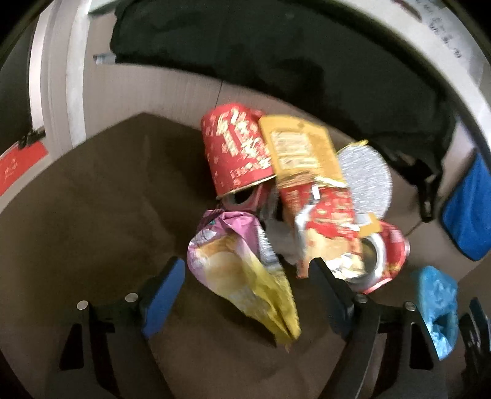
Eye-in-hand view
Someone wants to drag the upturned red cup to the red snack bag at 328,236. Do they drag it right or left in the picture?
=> Right
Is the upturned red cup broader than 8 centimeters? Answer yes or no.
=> No
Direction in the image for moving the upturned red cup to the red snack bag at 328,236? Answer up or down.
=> Down
